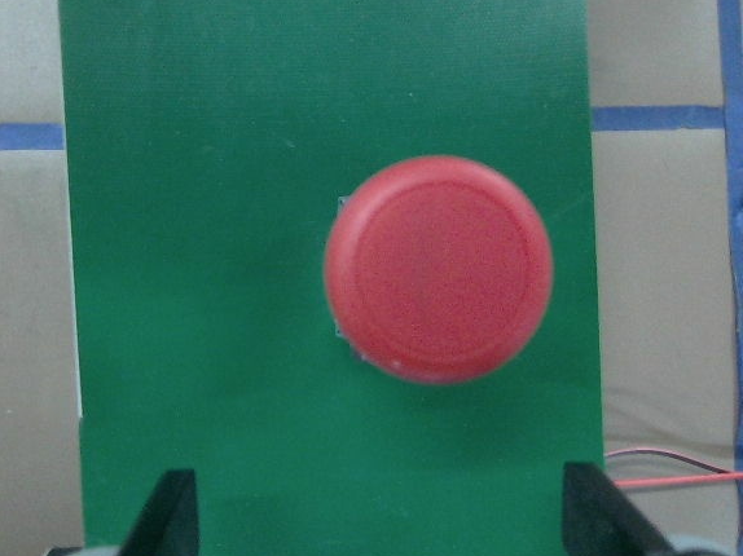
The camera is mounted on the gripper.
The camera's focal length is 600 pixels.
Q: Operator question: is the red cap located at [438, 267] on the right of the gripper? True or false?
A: True
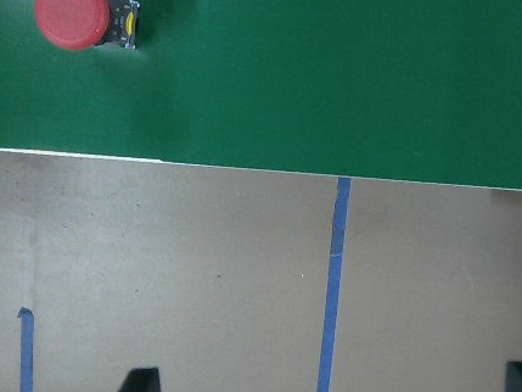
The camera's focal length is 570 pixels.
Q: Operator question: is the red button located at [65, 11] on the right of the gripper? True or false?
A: False
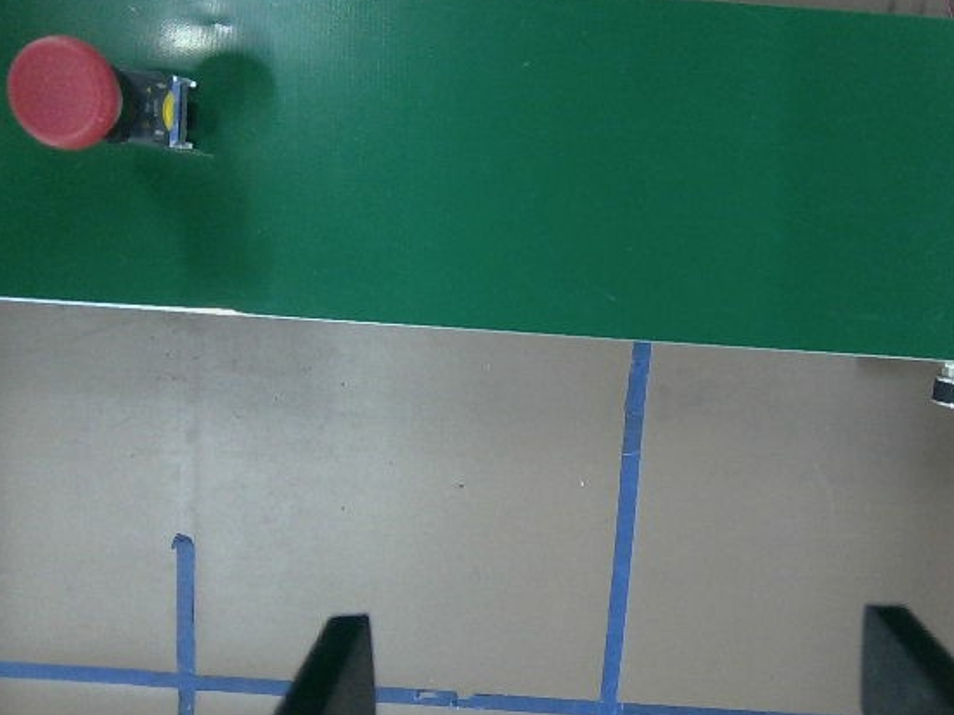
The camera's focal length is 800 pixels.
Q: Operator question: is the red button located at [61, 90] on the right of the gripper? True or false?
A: False
